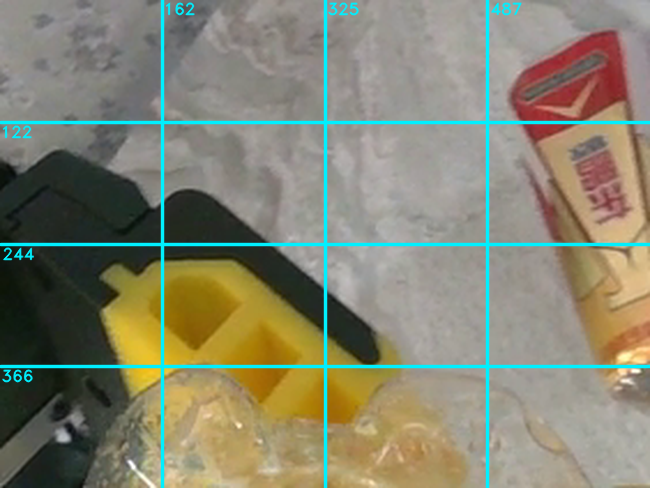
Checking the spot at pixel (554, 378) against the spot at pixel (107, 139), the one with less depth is the spot at pixel (554, 378).
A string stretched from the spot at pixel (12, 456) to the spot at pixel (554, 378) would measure 30 cm.
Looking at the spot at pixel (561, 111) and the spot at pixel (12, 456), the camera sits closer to the spot at pixel (12, 456).
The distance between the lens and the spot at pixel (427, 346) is 45 cm.
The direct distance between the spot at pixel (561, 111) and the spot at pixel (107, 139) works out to 45 cm.
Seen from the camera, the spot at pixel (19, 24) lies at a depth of 63 cm.
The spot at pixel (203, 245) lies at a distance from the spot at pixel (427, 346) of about 33 cm.
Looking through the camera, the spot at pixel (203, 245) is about 13 cm away.
